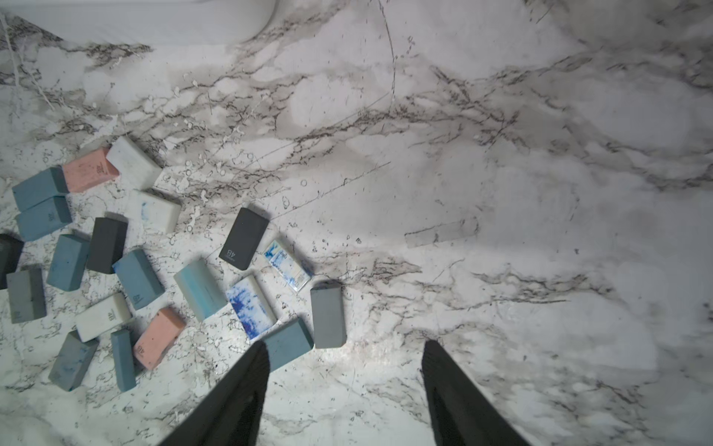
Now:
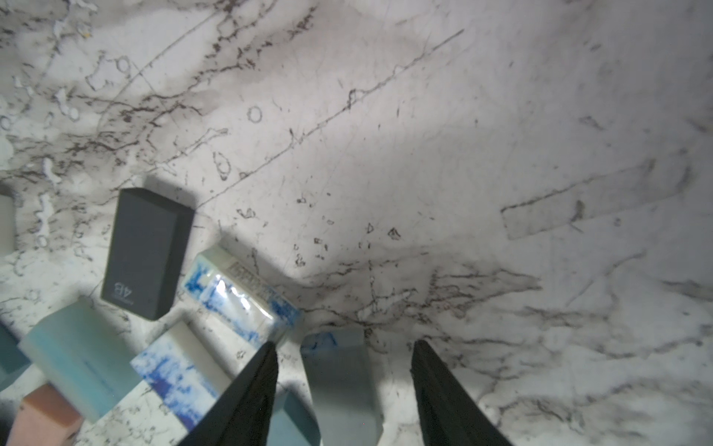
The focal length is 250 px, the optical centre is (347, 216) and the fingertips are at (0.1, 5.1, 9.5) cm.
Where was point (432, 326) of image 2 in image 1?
[373, 287]
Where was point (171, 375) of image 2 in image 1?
[244, 299]
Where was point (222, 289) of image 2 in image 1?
[282, 256]
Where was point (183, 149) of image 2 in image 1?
[269, 193]
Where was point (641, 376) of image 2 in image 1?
[468, 320]
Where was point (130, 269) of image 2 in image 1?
[237, 243]
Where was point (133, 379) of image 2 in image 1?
[222, 302]
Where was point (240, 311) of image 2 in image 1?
[288, 267]
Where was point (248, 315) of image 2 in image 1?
[292, 269]
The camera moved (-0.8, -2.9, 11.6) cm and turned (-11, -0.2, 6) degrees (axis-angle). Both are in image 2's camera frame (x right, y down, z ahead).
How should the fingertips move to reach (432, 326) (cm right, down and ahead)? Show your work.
Same point in image 1: (373, 287)
Lens distortion: small
Without the rotation = (373, 287) rotated by (11, 0.2, -6) degrees = (378, 234)
Shift in y = 234 - 326 = -92 px
Pixels from centre = 234 - 216 = 18 px
Depth = (focal length * move down - pixels from centre * move ahead) / shift = (250 * (-2.9) - 18 * 11.6) / (-92) = (-725 - 208.8) / (-92) = -933.8 / (-92) = 10.2 cm
Right of the camera: about 3.5 cm
Down from the camera: about 4.2 cm
From the fingertips = (right, down, depth) - fingertips = (3.5, 4.2, 10.2) - (0.1, 5.1, 9.5) = (3.4, -0.9, 0.7) cm
Would the fingertips close on that exact spot? maybe
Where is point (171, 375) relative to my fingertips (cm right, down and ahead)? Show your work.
Same point in image 1: (244, 299)
Lens distortion: small
Without the rotation = (244, 299) rotated by (11, 0.2, -6) degrees = (256, 258)
Shift in y = 258 - 375 = -117 px
Pixels from centre = 258 - 216 = 42 px
Depth = (focal length * move down - pixels from centre * move ahead) / shift = (250 * (-2.9) - 42 * 11.6) / (-117) = (-725 - 487.2) / (-117) = -1212.2 / (-117) = 10.4 cm
Right of the camera: about -7.4 cm
Down from the camera: about 6.2 cm
From the fingertips = (right, down, depth) - fingertips = (-7.4, 6.2, 10.4) - (0.1, 5.1, 9.5) = (-7.5, 1.1, 0.9) cm
Would the fingertips close on that exact spot? no
